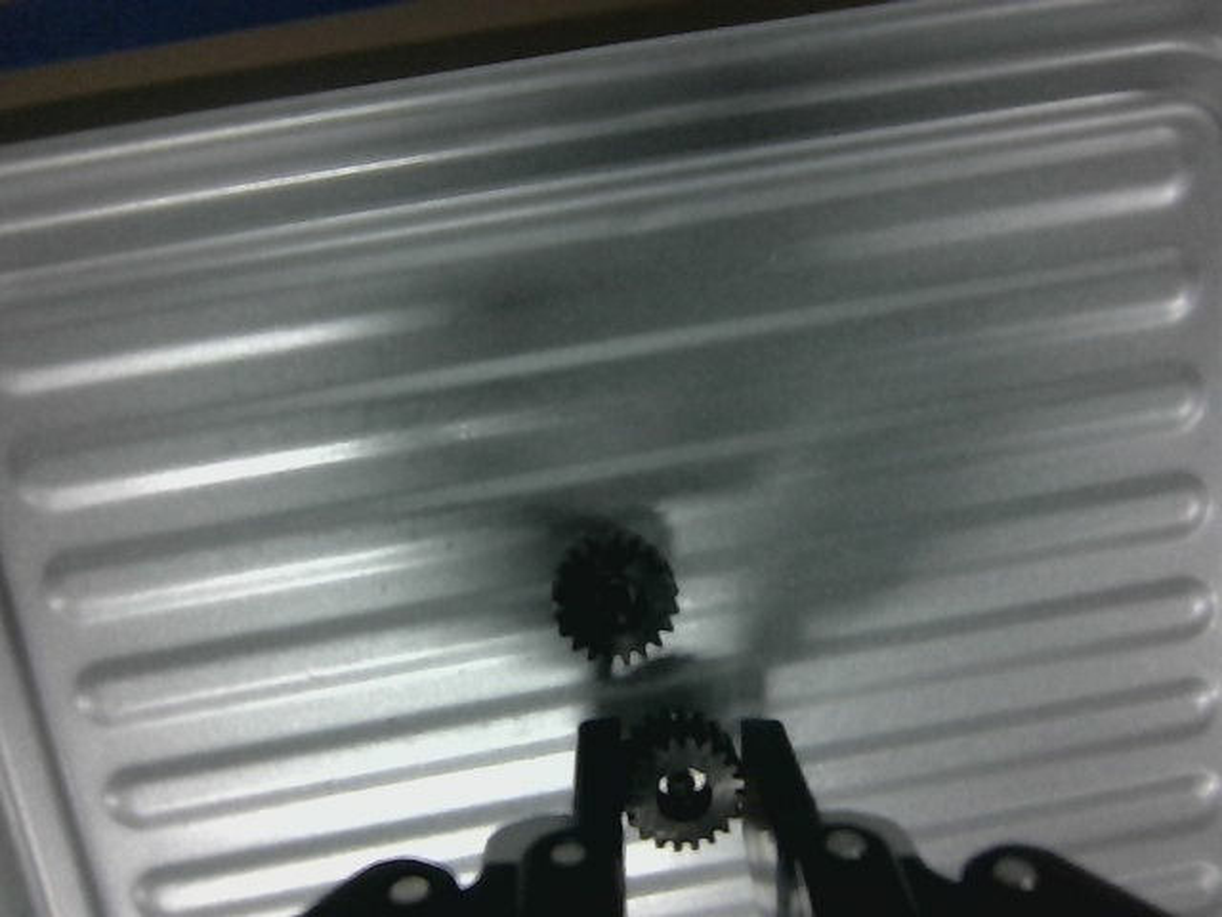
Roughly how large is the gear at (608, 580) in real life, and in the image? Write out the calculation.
True size ≈ 2.2 cm
Endpoints: (593, 534), (633, 654)
Size in pixels = √((633 − 593)² + (654 − 534)²) = 126 px
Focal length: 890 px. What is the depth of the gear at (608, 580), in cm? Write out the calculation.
Distance from the camera = focal length × true size ÷ size in pixels = 890 × 2.2 ÷ 126 = 15.5 cm
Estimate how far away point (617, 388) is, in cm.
15.4
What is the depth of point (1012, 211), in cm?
15.3
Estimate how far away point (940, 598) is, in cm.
16.4
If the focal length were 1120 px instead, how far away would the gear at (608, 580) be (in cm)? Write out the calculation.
Distance from the camera = focal length × true size ÷ size in pixels = 1120 × 2.2 ÷ 126 = 19.6 cm
